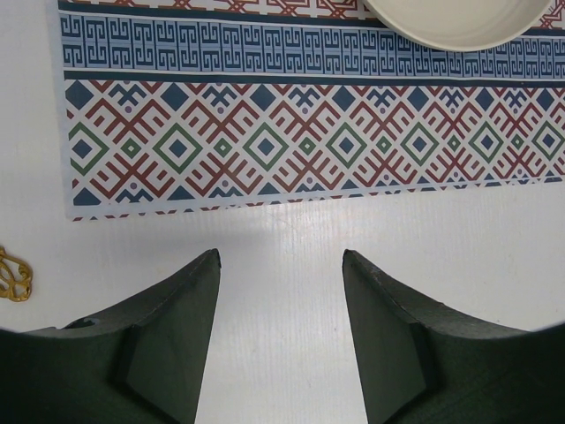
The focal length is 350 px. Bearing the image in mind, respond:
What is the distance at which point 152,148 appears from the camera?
237mm

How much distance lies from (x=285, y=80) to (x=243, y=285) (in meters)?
0.153

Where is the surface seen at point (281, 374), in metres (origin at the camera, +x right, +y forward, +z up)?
(-0.003, 0.258, -0.118)

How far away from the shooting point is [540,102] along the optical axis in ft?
0.975

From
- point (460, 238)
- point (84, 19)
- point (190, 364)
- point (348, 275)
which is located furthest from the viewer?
point (460, 238)

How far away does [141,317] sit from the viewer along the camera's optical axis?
7.8 centimetres

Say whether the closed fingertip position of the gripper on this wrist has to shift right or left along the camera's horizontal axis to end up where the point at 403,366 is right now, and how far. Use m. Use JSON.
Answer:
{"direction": "right", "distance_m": 0.027}

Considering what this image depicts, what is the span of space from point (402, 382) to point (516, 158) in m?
0.291

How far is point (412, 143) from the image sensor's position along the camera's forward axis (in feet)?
0.900

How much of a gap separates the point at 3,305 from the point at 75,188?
0.286 ft

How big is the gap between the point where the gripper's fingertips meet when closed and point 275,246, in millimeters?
106

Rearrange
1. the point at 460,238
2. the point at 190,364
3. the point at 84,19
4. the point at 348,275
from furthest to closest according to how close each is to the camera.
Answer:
the point at 460,238 > the point at 84,19 > the point at 348,275 > the point at 190,364

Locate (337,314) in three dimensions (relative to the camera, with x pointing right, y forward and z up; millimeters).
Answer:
(41, 266, -74)

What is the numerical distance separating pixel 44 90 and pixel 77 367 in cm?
23.8

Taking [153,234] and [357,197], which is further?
[357,197]

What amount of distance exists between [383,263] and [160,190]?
0.176m

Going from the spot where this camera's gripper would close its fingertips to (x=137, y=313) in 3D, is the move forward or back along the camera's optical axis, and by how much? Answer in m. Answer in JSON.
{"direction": "back", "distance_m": 0.069}

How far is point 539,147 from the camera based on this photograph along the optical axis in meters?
0.297

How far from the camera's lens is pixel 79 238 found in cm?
22.9

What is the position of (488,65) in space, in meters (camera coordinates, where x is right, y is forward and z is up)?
(0.170, 0.285, 0.126)

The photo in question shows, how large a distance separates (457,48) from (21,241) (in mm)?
329

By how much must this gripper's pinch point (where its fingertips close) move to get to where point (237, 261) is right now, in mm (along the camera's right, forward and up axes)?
(-33, 100, -14)

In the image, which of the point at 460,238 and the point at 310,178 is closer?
the point at 310,178

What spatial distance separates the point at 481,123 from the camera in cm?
28.5

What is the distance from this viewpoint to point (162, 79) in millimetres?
237

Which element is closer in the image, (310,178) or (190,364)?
(190,364)

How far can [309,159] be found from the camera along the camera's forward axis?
0.258m
